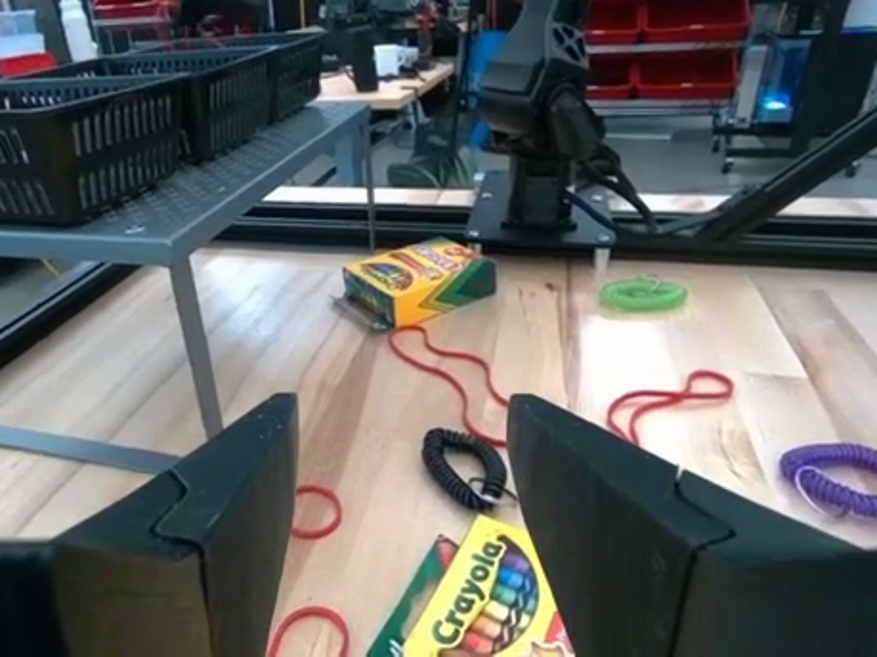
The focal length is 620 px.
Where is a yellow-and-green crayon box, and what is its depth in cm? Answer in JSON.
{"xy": [411, 283], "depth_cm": 45.9}
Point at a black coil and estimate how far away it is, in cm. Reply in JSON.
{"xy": [446, 440], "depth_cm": 32.9}
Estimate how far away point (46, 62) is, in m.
2.31
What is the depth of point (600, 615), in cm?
7.6
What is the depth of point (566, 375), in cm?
38.7
